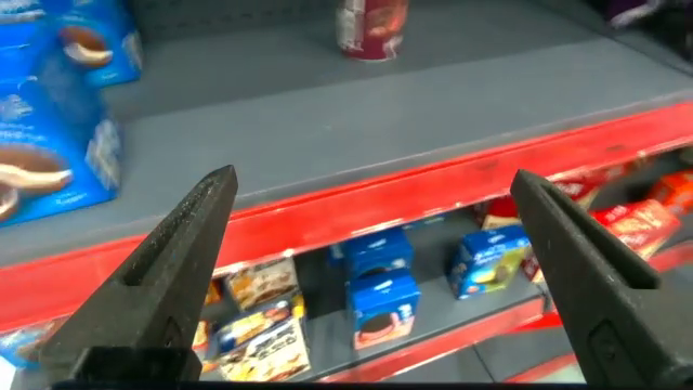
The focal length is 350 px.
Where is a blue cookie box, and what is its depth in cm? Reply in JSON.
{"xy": [381, 249], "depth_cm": 50.5}
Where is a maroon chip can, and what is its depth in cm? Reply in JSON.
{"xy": [371, 20], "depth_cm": 31.3}
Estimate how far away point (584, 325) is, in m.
0.086
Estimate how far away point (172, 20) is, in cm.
37.9
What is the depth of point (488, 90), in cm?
31.6
